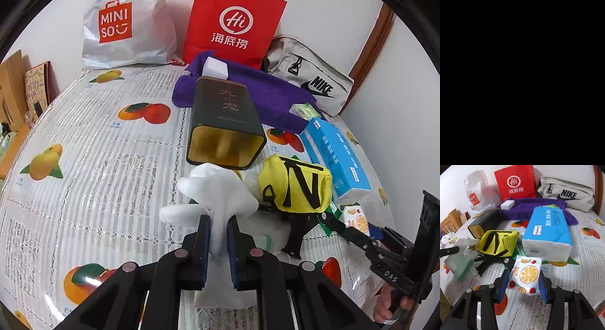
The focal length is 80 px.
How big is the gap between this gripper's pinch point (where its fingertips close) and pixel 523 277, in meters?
0.027

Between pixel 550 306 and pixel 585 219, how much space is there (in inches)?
13.97

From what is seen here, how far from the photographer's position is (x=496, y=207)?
0.884 ft

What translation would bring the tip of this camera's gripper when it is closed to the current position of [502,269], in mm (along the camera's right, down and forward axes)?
(-44, 5, 30)

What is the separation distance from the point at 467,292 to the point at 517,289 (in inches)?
2.52

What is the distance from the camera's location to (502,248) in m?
0.156

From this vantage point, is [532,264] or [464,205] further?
[464,205]

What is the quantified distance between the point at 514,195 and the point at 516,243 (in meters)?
0.404

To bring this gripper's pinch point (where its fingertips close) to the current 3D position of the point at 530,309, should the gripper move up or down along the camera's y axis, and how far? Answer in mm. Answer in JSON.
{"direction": "down", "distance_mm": 59}

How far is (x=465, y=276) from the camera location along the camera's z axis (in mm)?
157

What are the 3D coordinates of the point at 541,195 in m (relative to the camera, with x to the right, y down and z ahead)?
(0.116, -0.327, 0.398)

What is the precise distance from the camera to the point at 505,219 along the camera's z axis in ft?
0.993

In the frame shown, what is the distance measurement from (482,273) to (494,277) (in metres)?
0.035

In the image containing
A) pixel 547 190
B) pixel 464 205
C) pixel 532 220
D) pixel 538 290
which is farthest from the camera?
pixel 464 205

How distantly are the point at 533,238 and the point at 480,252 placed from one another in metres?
0.140

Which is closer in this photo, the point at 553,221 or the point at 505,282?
the point at 505,282

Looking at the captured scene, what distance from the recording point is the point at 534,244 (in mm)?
131

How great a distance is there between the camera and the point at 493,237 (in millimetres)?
194

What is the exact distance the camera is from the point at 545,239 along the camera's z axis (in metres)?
0.120

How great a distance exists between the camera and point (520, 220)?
0.283 m

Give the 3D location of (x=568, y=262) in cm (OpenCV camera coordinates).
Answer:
(9.7, 3.1, 14.2)

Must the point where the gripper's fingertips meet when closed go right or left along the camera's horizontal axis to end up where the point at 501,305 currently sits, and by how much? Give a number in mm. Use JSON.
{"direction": "left", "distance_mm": 39}

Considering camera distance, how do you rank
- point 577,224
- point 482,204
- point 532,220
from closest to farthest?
1. point 532,220
2. point 577,224
3. point 482,204

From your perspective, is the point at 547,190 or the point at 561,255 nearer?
the point at 561,255

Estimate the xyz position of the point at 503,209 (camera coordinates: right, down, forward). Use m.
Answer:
(-0.100, -0.207, 0.376)

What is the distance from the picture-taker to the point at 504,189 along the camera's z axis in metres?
0.394

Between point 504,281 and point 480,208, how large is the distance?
554mm
